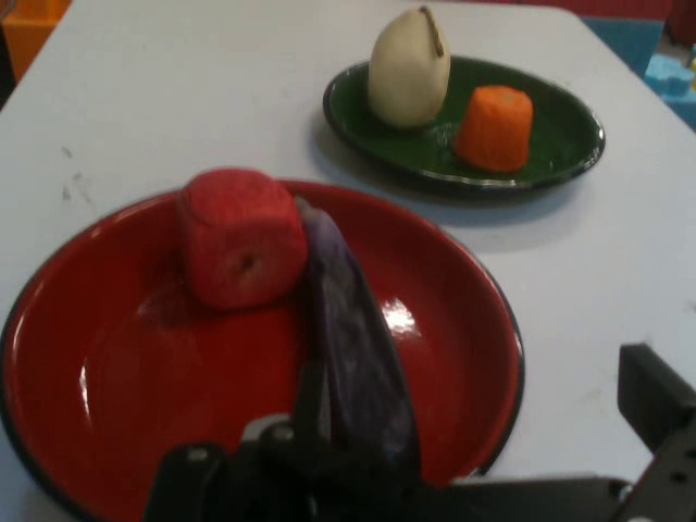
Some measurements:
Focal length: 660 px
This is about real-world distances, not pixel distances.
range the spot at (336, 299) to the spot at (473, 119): 9 inches
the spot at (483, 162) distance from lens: 20 inches
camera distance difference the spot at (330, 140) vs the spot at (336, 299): 8 inches
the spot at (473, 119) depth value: 20 inches
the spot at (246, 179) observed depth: 14 inches
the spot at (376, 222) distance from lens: 16 inches
